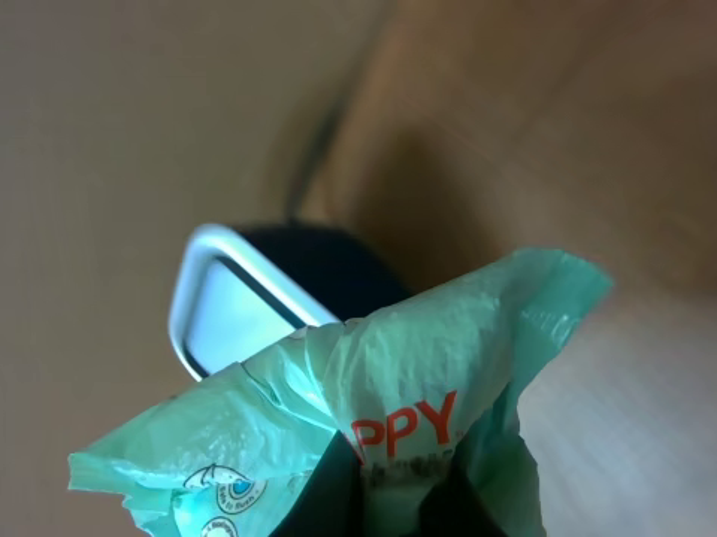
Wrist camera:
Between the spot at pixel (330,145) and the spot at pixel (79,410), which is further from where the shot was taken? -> The spot at pixel (79,410).
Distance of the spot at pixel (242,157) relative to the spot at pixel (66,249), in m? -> 0.094 m.
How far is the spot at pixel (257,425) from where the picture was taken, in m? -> 0.116 m.
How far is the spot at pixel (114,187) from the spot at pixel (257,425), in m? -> 0.160 m.
